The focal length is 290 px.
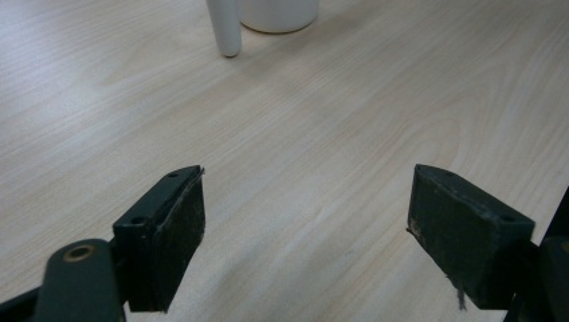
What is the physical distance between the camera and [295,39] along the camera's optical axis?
8.99 inches

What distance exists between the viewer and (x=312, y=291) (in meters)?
0.12

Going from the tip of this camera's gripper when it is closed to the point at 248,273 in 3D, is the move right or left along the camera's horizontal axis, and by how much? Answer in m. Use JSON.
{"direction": "left", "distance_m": 0.025}

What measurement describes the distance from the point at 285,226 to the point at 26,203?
124 mm

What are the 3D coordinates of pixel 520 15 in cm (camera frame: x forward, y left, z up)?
(26.4, -21.6, 13.3)

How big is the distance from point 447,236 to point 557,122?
0.543ft

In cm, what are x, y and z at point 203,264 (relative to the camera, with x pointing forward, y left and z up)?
(12.1, 3.3, -4.4)

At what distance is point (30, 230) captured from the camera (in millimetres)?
129

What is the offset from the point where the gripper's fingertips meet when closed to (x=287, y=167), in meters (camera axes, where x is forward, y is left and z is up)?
(0.040, 0.008, 0.003)

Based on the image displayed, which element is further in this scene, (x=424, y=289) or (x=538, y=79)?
(x=538, y=79)

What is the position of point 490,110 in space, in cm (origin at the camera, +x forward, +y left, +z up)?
(18.2, -13.1, 3.1)

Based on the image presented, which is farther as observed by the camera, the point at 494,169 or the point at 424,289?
the point at 494,169

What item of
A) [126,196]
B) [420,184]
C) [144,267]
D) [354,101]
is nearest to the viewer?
[144,267]

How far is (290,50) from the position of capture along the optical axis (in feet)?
0.72

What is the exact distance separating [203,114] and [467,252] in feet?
0.49

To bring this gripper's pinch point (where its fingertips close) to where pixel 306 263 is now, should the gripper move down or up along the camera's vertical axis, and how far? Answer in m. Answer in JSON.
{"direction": "down", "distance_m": 0.037}

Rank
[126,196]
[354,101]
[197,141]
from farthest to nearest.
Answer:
[354,101] → [197,141] → [126,196]

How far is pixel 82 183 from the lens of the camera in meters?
0.14

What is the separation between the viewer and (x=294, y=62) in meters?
0.21

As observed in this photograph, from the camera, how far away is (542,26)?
251 millimetres

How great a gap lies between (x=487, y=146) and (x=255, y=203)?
13.5 cm

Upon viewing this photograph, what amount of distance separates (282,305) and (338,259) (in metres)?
0.03

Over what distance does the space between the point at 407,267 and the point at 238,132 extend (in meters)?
0.11

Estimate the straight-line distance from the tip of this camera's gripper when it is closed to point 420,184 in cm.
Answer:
4.0

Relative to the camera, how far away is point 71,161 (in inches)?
5.99

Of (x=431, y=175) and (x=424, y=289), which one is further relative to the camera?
(x=424, y=289)

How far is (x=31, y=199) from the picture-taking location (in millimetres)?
138
